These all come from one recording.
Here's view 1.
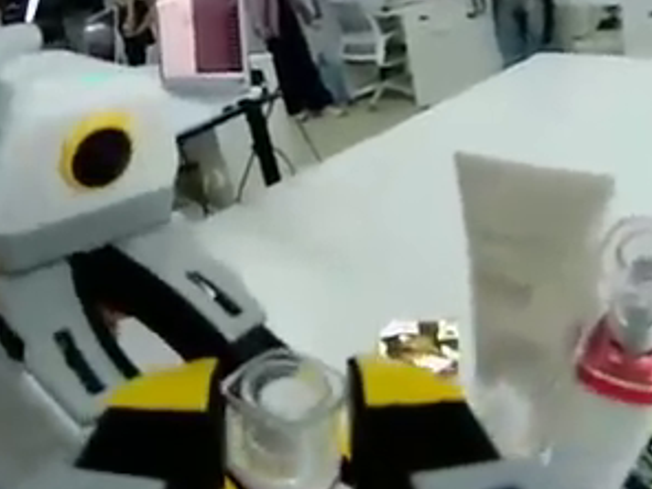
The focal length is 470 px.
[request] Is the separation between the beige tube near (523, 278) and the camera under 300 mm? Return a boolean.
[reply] True
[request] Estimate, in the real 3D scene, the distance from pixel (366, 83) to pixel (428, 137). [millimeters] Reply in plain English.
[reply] My estimate is 2801 mm.
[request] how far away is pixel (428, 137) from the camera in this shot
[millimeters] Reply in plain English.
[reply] The depth is 699 mm.
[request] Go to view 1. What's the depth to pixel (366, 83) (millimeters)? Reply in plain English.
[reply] Around 3298 mm.
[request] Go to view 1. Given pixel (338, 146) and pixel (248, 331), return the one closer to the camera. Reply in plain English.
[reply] pixel (248, 331)
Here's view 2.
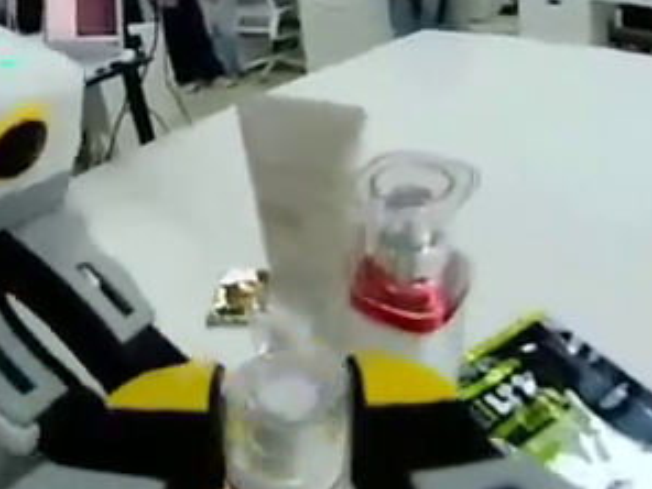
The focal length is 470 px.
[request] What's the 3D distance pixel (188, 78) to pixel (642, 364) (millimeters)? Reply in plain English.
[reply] Close to 3483 mm.
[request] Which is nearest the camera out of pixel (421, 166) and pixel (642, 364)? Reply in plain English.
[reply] That's pixel (421, 166).
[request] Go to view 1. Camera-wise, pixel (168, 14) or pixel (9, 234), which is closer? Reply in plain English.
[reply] Closer: pixel (9, 234)
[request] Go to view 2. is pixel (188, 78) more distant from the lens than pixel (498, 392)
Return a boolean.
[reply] True
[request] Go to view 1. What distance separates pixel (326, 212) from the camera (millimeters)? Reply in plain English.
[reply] Depth: 563 mm.
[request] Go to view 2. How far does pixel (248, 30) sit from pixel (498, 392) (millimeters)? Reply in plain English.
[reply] Somewhere around 3401 mm.
